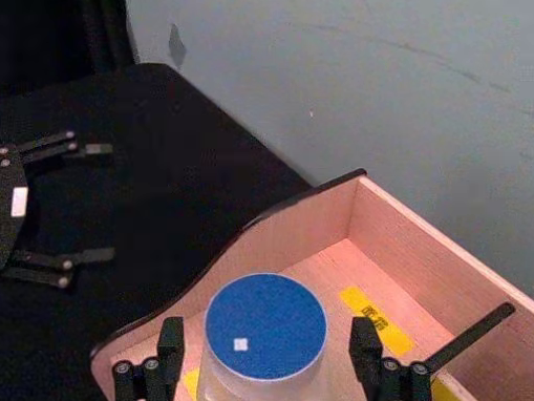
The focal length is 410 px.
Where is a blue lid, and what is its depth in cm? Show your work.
Pixel: (265, 322)
Opposite edges: (206, 326), (325, 326)
Apparent span = 325 - 206 = 119 px
Actual span ≈ 4.9 cm
Depth = focal length · actual span / apparent span = 410 · 4.9 / 119 = 16.9 cm
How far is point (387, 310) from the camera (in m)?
0.246
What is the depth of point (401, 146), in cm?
34.3
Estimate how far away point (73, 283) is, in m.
0.244
